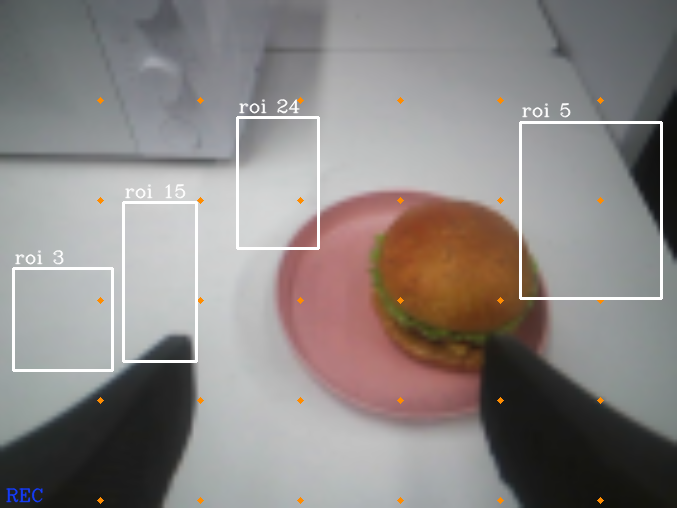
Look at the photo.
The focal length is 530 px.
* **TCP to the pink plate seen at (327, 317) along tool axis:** 26 cm
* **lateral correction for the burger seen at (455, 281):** right
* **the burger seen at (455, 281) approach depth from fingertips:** 19 cm
